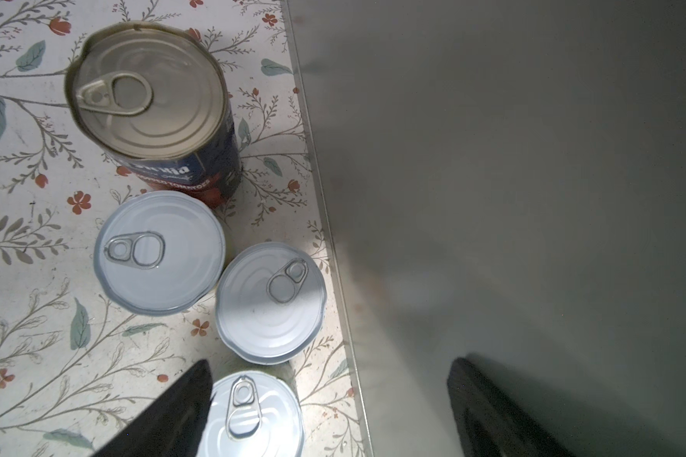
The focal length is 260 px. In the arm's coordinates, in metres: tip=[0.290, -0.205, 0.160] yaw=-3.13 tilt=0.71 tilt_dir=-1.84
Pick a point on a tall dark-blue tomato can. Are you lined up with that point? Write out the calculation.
Tall dark-blue tomato can: pixel (151, 109)
Spot straight below the gripper: (297, 334)
Gap right in the image ≈ -0.085 m
Gap up in the image ≈ 0.115 m
Image right, in the arm's axes = (cos(yaw), sin(yaw)) = (cos(-3.13), sin(-3.13)) = (-1.000, -0.012)
Image up, in the arm's axes = (-sin(yaw), cos(yaw)) = (0.012, -1.000)
Move = gap right · image right + gap up · image up = -0.085 · (-1.000, -0.012) + 0.115 · (0.012, -1.000) = (0.086, -0.114) m
Target = tip + move = (0.290, -0.205) + (0.086, -0.114) = (0.376, -0.319) m
Length of the move = √(0.086² + (-0.114)²) = 0.143 m
Lined up (within 0.02 m)? 0.143 ≥ 0.02, so no
